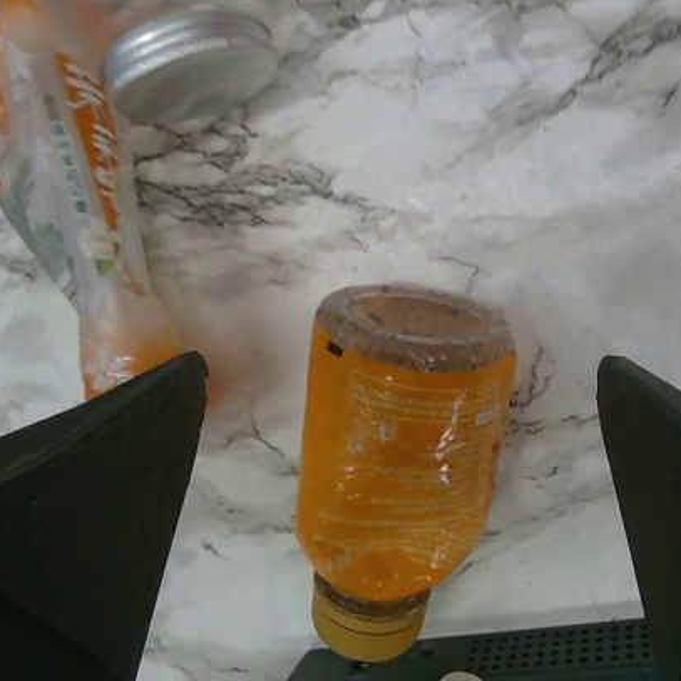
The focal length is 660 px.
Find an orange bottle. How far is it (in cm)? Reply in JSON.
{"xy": [412, 367], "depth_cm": 17.5}
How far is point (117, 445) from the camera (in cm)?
10.7
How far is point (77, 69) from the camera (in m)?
0.211
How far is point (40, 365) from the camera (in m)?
0.284
